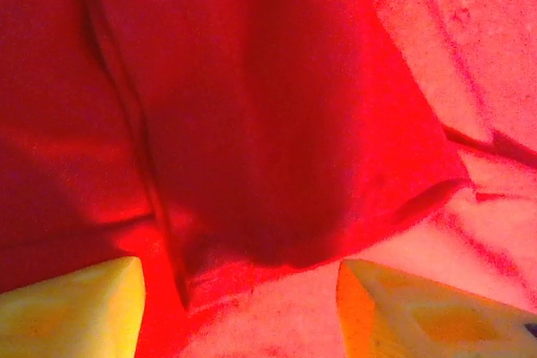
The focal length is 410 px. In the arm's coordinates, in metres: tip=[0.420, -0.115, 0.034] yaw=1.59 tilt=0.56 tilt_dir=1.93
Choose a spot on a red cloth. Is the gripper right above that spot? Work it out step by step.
Red cloth: at (172, 50)
Going straight down, the gripper lands at: (203, 240)
Gap right in the image ≈ -0.005 m
Gap up in the image ≈ 0.050 m
Image right, in the arm's axes = (cos(yaw), sin(yaw)) = (cos(1.59), sin(1.59)) = (-0.019, 1.000)
Image up, in the arm's axes = (-sin(yaw), cos(yaw)) = (-1.000, -0.019)
Move = gap right × image right + gap up × image up = -0.005 × (-0.019, 1.000) + 0.050 × (-1.000, -0.019) = (-0.050, -0.006) m
New position = tip + move = (0.420, -0.115) + (-0.050, -0.006) = (0.370, -0.121) m
Length of the move = √((-0.050)² + (-0.006)²) = 0.050 m
Lined up (within 0.02 m)? 0.050 ≥ 0.02, so no
